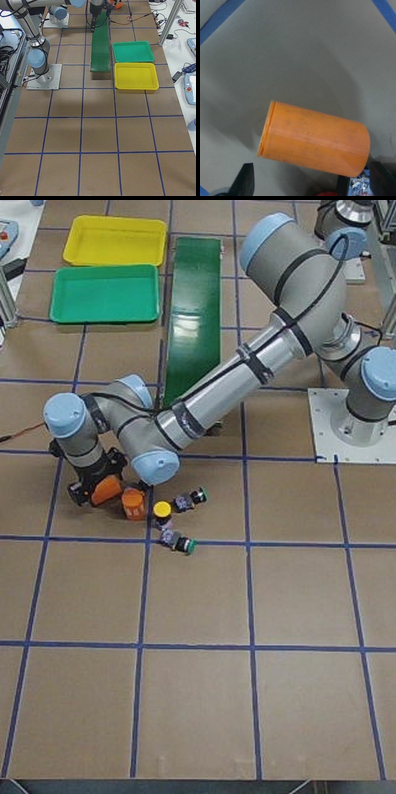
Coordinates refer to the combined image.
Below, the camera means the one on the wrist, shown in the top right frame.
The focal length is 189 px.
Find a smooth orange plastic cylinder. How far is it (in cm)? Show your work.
Position in the image: (315, 139)
Opposite edges: (264, 128), (369, 153)
Size in pixels = sqrt((369 - 264)**2 + (153 - 128)**2) = 108 px
True size ~ 8.1 cm
Depth = focal length * true size / size in pixels = 189 * 8.1 / 108 = 14.2 cm
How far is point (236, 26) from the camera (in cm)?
15.8
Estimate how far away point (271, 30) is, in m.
0.161
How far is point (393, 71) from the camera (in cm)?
17.5
